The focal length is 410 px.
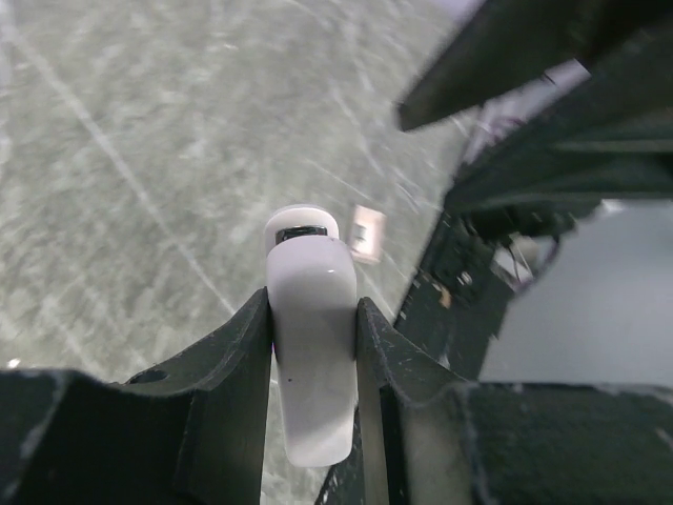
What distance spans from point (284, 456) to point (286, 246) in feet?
0.91

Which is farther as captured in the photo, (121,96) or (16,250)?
(121,96)

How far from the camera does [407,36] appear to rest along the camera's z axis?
0.51 m

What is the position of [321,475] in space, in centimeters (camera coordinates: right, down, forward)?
(-1.2, 19.0, 35.4)

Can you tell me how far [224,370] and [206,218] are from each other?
29.7 centimetres

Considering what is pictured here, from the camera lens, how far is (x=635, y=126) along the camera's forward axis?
0.11 meters

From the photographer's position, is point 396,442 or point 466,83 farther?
point 466,83

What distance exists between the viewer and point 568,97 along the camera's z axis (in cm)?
10.7

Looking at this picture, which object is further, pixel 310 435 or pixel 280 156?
pixel 280 156

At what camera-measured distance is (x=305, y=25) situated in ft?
1.47

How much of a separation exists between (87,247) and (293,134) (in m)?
0.21

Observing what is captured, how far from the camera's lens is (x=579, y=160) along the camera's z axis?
0.12 metres

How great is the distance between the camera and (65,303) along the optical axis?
30.2 centimetres

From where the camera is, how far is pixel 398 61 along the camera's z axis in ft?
1.62

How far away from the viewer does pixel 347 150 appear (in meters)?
0.44

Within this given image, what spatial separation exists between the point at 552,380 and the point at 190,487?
518 mm

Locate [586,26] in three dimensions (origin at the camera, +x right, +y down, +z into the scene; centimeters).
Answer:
(8.7, -7.9, 14.1)
